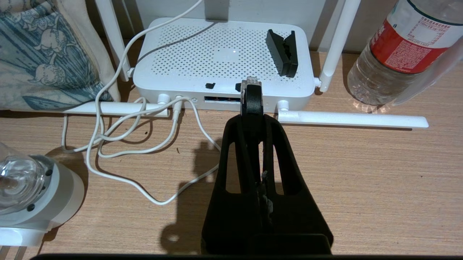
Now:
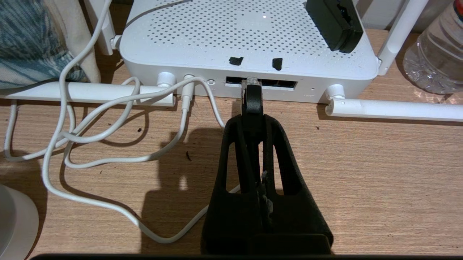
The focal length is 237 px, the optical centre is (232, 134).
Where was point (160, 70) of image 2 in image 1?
[159, 92]
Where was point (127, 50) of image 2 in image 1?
[138, 80]
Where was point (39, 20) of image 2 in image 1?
[85, 66]
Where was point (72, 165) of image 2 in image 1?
[102, 156]
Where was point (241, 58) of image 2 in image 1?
[213, 84]
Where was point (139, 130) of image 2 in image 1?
[145, 133]
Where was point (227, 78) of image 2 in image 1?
[205, 97]
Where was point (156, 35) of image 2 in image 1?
[157, 69]
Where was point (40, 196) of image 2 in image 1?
[84, 175]
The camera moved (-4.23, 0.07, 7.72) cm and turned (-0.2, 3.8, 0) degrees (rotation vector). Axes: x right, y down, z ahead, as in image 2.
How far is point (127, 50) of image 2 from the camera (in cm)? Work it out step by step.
In image 1: (138, 80)
Lens distortion: small
With the camera's turn undone = (138, 80) rotated by (0.2, -3.8, 0) degrees = (119, 78)
Parallax in y = 78 - 50 = 28 px
Pixels from centre = 78 - 134 = -56 px
Depth = (focal length * move down - pixels from centre * move ahead) / parallax = (237 * 0.07 - (-56) * 7.72) / 28 = (16.59 - (-432.32)) / 28 = 448.91 / 28 = 16.0 cm
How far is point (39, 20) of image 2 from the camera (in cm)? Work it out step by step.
In image 1: (85, 66)
Lens distortion: small
With the camera's turn undone = (85, 66) rotated by (0.2, -3.8, 0) degrees = (62, 62)
Parallax in y = 62 - 20 = 42 px
Pixels from centre = 62 - 134 = -72 px
Depth = (focal length * move down - pixels from centre * move ahead) / parallax = (237 * 0.07 - (-72) * 7.72) / 42 = (16.59 - (-555.84)) / 42 = 572.43 / 42 = 13.6 cm
